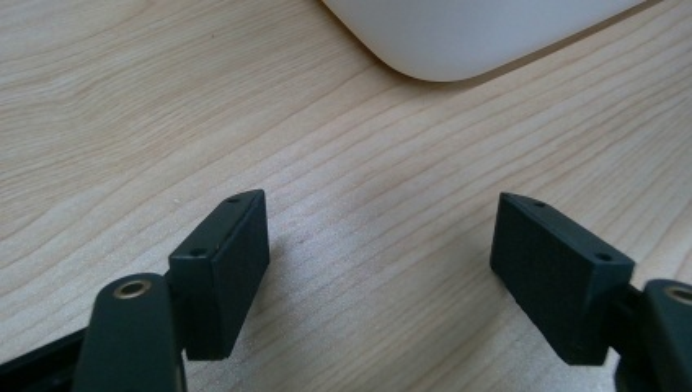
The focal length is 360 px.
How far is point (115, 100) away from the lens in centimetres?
13.5

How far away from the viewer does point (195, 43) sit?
0.15 m

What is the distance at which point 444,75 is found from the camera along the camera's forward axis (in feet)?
0.42

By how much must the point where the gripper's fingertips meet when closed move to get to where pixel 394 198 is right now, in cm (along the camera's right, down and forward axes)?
(0.6, -0.7, 0.3)

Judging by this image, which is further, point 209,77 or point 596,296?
point 209,77

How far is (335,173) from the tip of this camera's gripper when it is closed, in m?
0.02

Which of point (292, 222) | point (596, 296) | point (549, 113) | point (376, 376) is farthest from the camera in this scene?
point (549, 113)

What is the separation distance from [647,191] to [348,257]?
4.06 inches

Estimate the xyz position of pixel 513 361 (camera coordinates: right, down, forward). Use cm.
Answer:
(4.4, 4.3, 9.2)

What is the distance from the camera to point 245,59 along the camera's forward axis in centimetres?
14.7

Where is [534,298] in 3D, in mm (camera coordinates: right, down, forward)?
(41, 22, 76)

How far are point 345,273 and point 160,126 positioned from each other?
8.7 centimetres

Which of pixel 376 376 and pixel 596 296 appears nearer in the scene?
pixel 596 296

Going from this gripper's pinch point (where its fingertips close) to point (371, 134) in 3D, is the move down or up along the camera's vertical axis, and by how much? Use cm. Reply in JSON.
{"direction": "up", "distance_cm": 3.0}

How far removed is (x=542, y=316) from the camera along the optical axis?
2.90 inches

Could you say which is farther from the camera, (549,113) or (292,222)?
(549,113)

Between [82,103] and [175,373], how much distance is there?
0.435 ft

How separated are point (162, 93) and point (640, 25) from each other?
0.694ft

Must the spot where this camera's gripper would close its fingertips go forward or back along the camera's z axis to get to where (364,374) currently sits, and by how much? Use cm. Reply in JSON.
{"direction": "back", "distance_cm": 2.3}

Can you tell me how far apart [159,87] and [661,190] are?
18.6 cm

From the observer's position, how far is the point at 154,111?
133mm

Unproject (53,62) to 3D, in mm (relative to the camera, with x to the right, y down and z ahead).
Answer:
(-121, -55, 145)

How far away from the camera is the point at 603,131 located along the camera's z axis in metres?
0.13

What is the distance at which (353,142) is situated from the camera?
127mm

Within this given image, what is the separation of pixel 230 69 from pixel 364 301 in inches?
4.19

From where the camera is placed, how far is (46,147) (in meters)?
0.12

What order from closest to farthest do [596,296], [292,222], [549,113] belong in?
[596,296] < [292,222] < [549,113]
